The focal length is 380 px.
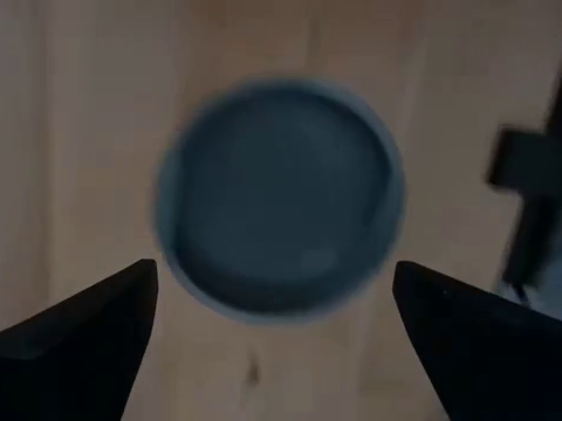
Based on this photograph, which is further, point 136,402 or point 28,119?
point 136,402

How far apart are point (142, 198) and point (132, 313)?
2.80 inches

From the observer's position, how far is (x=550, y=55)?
0.169 meters

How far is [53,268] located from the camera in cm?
14.4

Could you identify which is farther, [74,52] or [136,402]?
[136,402]

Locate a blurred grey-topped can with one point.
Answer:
[279,195]

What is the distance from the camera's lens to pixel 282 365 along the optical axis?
17.8 centimetres

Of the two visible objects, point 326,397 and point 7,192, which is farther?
point 326,397

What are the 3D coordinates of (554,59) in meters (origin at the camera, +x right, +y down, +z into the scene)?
(0.115, -0.064, 0.170)

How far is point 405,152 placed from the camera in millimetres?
165

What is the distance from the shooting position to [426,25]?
0.155 metres

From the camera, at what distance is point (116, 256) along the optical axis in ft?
0.488

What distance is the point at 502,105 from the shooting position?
17.0 centimetres

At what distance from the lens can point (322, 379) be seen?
185 millimetres

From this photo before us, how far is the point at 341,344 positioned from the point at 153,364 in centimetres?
8.7

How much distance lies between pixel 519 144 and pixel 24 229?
0.211 m

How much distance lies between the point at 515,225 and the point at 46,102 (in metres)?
0.208

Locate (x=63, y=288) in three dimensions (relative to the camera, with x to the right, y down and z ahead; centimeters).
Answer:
(-8.9, 3.2, 14.7)
